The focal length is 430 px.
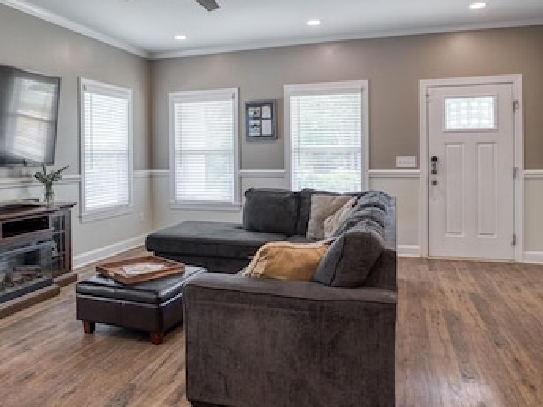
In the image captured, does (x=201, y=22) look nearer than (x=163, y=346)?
No

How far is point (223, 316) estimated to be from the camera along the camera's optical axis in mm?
2062

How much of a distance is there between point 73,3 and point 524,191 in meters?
5.10

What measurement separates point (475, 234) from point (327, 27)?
2.89 m

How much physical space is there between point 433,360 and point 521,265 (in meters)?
2.78

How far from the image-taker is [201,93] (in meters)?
5.81

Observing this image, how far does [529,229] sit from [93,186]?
494 centimetres

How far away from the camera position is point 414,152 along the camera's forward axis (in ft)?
17.1

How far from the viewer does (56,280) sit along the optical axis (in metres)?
4.03

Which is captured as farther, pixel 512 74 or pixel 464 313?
pixel 512 74

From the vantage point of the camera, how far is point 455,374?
8.62ft

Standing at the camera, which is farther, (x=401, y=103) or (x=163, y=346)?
(x=401, y=103)

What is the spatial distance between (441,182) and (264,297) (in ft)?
12.4

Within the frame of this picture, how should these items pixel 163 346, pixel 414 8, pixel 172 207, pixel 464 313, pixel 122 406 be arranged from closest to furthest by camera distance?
1. pixel 122 406
2. pixel 163 346
3. pixel 464 313
4. pixel 414 8
5. pixel 172 207

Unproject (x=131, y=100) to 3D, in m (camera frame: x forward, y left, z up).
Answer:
(5.61, 1.89, 1.40)

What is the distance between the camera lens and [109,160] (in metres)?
5.26

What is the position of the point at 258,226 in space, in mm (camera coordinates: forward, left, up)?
(4408, 152, -212)

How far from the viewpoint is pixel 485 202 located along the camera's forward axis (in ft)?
16.7

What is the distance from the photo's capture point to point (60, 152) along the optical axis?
4.44 meters

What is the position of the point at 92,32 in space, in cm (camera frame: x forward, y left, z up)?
(474, 209, 200)

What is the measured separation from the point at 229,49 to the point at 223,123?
1003 millimetres

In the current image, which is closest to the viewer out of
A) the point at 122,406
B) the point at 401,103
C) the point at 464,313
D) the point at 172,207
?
the point at 122,406

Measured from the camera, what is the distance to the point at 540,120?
16.0 feet
